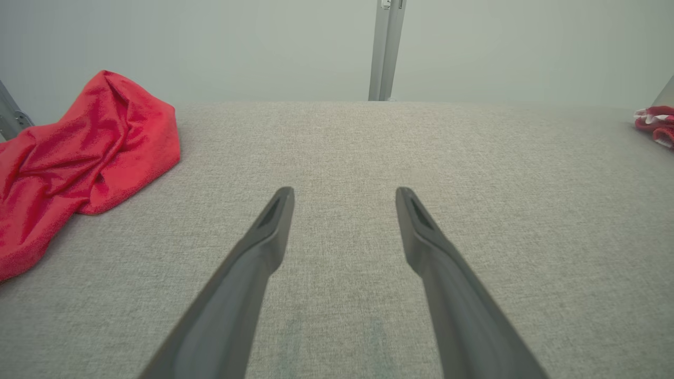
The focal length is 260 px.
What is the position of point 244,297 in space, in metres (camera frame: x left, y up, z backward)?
(0.023, -0.030, -0.065)

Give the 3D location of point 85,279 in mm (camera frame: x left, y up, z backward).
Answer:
(171, -67, -166)

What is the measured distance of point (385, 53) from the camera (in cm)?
67.7

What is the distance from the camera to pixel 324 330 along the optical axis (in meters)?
0.149

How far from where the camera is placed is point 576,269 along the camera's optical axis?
0.583 ft

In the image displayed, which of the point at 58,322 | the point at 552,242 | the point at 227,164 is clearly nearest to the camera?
the point at 58,322

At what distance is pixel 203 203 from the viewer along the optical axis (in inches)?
8.57

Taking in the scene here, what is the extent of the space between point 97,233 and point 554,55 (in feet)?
3.436

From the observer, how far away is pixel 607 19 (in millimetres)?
657

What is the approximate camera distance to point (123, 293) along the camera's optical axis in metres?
0.160

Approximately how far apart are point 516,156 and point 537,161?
0.86 inches

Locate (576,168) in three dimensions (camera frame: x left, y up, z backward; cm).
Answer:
(-26.0, 1.4, -26.9)

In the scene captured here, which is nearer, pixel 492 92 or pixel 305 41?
pixel 305 41

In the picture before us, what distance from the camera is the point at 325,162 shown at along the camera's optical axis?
26.2cm

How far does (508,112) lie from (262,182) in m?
0.386

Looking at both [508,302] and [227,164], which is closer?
[508,302]

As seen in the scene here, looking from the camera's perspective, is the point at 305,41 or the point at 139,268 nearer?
the point at 139,268

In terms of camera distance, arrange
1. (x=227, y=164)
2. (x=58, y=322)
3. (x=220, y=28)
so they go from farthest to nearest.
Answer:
(x=220, y=28) > (x=227, y=164) > (x=58, y=322)

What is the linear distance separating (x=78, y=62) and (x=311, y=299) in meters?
0.868

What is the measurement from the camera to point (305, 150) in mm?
278

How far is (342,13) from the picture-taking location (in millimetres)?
608

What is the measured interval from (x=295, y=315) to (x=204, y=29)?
693mm

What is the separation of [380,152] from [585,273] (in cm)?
19.4
